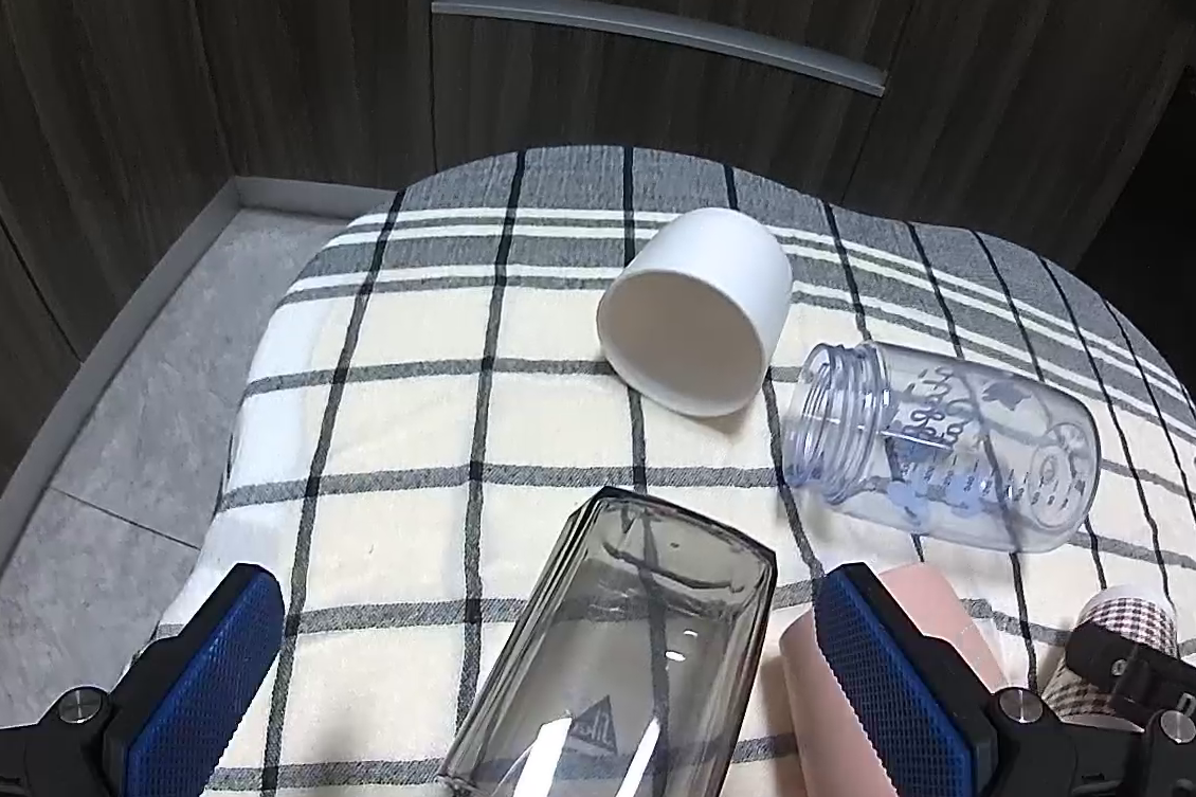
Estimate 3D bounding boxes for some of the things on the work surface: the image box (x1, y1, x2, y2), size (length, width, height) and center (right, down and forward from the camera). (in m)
clear plastic jar: [782, 342, 1100, 553]; [0.131, 0.051, 0.066]; [0.131, 0.028, 0.225] m
white cup: [596, 207, 792, 417]; [0.066, 0.055, 0.066]; [0.039, -0.033, 0.258] m

